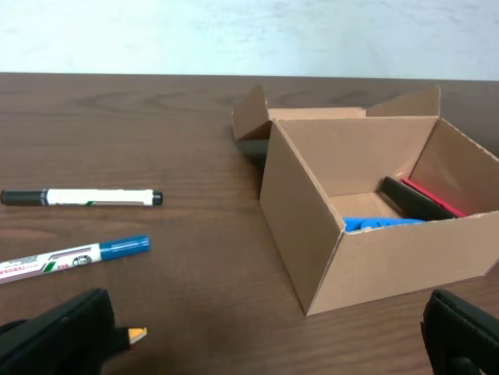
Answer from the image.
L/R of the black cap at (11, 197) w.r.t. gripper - left
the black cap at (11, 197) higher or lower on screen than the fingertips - higher
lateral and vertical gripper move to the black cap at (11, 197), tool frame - left 229 millimetres and down 68 millimetres
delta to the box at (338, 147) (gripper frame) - right 73 millimetres, down 41 millimetres and forward 253 millimetres
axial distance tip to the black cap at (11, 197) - 196 millimetres
